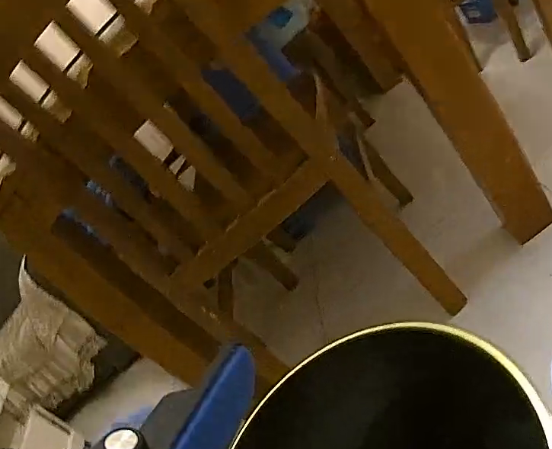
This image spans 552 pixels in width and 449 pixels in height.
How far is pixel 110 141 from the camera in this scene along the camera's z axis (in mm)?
638

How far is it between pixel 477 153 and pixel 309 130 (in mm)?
283

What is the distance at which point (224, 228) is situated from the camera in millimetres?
725

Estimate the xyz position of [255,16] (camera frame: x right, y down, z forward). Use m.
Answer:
(-0.040, -0.283, 0.605)

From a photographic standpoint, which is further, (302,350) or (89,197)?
(302,350)

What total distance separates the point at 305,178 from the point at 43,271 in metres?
0.519

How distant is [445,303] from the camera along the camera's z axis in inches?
31.67

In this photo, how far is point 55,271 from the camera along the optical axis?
31.36 inches

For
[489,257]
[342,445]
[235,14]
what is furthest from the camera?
[489,257]

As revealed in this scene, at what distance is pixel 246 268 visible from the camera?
156.5cm

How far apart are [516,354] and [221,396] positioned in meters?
0.703

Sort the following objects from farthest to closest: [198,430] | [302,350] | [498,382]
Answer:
[302,350], [498,382], [198,430]

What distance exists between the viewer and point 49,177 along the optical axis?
26.61 inches

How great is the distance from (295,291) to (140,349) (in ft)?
1.662

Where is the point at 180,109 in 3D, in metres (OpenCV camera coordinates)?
(-0.147, -0.166, 0.671)

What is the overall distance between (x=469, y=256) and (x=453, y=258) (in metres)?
0.038

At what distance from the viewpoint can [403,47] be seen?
0.624 meters

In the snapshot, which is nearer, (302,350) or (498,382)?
(498,382)

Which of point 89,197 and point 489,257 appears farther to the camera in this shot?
point 489,257

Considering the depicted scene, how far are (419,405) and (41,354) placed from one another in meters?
1.752

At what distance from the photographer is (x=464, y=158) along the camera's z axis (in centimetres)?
72.8

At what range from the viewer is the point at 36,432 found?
1.409m

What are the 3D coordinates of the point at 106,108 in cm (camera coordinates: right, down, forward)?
(-24.9, -15.8, 62.4)
